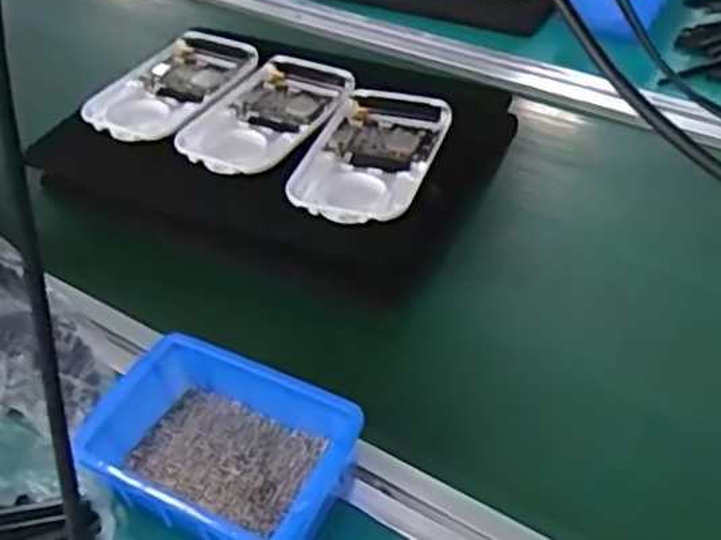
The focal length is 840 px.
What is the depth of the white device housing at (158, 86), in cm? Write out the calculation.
Edge pixels: (111, 137), (249, 44)
Real size ≈ 14.9 cm
Size in the image = √((249 − 111)² + (137 − 44)²) = 166 px
Distance = focal length × real size ÷ size in the image = 840 × 14.9 ÷ 166 = 75.4 cm
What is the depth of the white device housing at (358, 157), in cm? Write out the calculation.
Edge pixels: (404, 93), (335, 223)
Real size ≈ 11.6 cm
Size in the image = √((404 − 335)² + (223 − 93)²) = 147 px
Distance = focal length × real size ÷ size in the image = 840 × 11.6 ÷ 147 = 66.3 cm
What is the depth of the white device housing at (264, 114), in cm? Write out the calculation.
Edge pixels: (207, 169), (335, 66)
Real size ≈ 14.0 cm
Size in the image = √((335 − 207)² + (169 − 66)²) = 164 px
Distance = focal length × real size ÷ size in the image = 840 × 14.0 ÷ 164 = 71.7 cm
